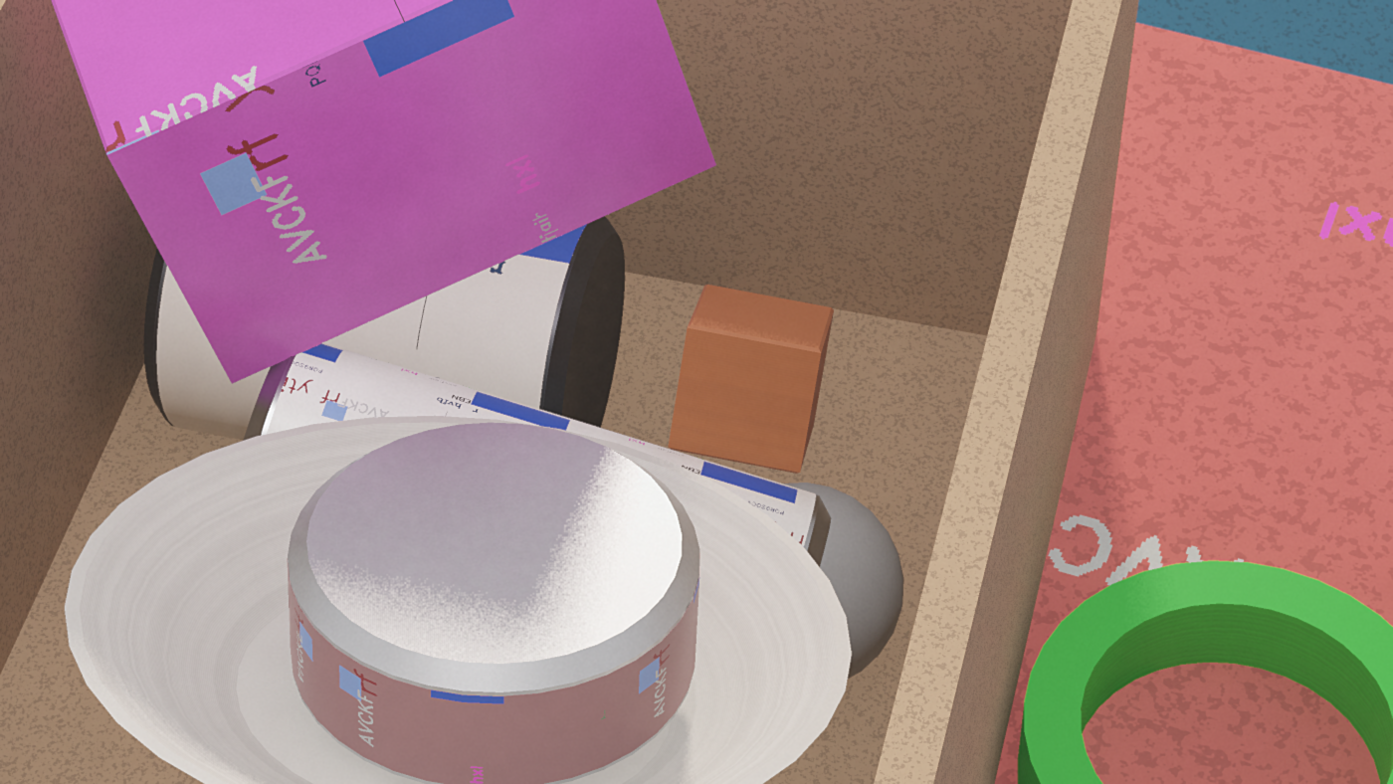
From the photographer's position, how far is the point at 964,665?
712mm

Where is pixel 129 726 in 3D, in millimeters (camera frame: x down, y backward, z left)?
(66, -709, 111)

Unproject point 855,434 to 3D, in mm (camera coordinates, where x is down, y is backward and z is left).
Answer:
(11, -966, -42)

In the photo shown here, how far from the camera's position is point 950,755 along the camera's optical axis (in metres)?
0.719

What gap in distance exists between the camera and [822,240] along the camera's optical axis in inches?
38.49

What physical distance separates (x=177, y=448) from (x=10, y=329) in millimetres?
97

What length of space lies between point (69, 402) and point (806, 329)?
20.4cm

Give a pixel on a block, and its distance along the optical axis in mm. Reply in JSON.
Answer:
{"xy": [750, 378], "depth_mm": 838}

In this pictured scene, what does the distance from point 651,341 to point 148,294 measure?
0.145 meters

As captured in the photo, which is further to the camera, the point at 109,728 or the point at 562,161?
the point at 109,728

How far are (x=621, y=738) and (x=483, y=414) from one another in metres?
0.122

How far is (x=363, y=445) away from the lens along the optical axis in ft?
2.684

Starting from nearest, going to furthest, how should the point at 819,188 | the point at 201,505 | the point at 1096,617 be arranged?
the point at 201,505, the point at 1096,617, the point at 819,188

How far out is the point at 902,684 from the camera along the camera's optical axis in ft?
2.301

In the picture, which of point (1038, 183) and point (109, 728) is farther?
point (109, 728)

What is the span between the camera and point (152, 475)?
95.5 centimetres

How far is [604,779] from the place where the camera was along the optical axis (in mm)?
744

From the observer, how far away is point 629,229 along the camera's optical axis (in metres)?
0.992
